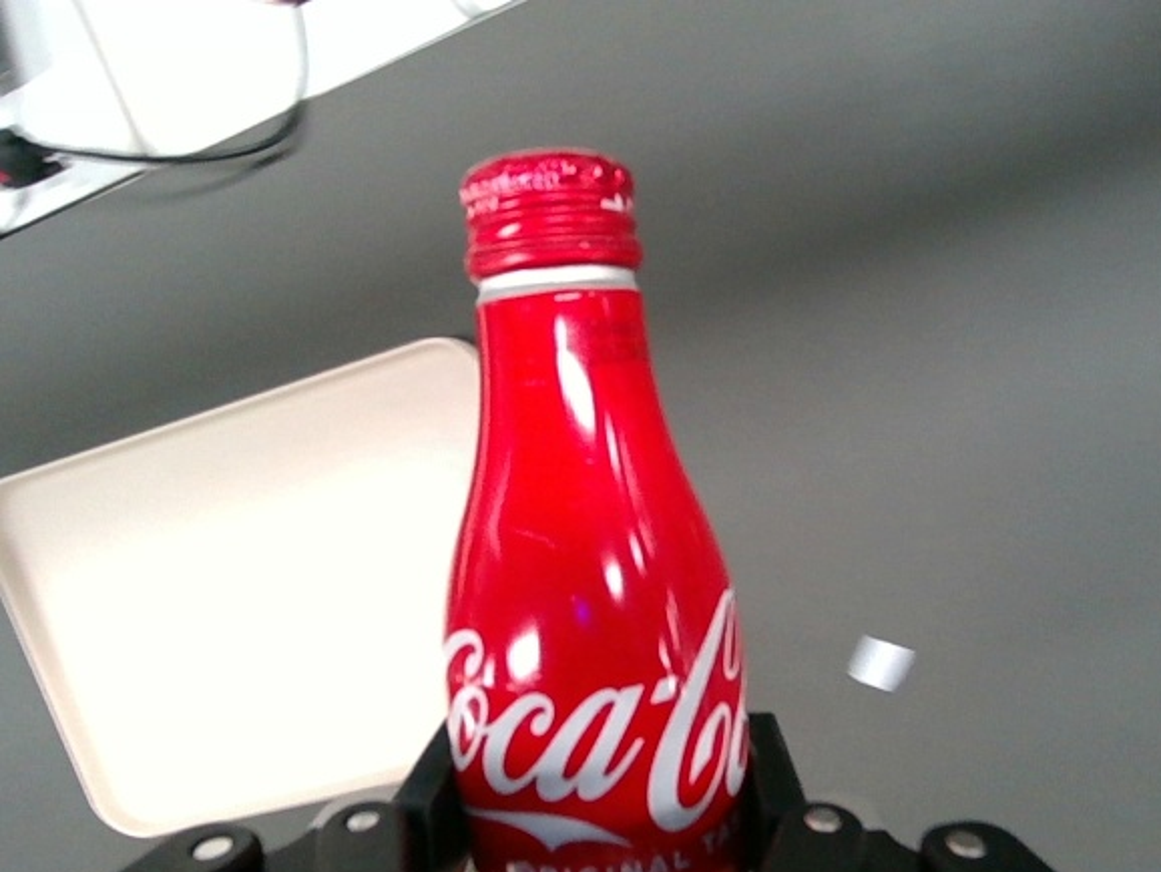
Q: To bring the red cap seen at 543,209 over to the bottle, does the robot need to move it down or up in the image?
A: Down
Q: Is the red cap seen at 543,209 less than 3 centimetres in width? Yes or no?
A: Yes
